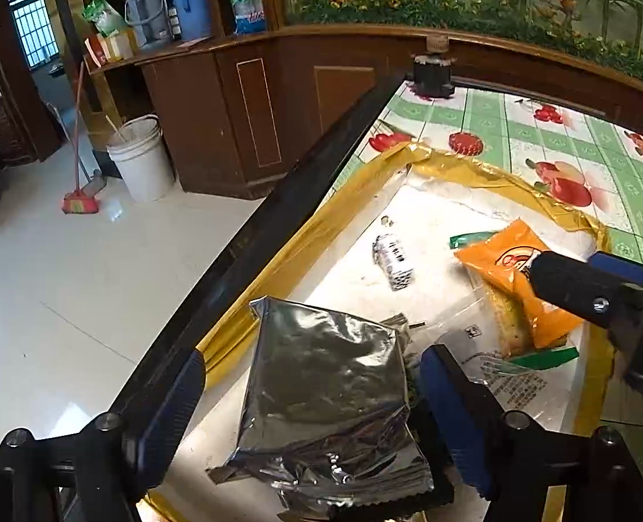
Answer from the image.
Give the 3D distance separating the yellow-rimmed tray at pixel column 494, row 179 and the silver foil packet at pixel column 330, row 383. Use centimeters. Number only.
21.1
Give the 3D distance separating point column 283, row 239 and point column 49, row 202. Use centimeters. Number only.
248.8
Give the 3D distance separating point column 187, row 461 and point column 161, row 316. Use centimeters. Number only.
113.1
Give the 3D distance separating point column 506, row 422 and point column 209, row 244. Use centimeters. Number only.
142.4
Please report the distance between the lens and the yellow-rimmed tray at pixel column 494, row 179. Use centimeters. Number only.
24.4
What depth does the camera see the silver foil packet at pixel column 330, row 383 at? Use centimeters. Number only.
11.8
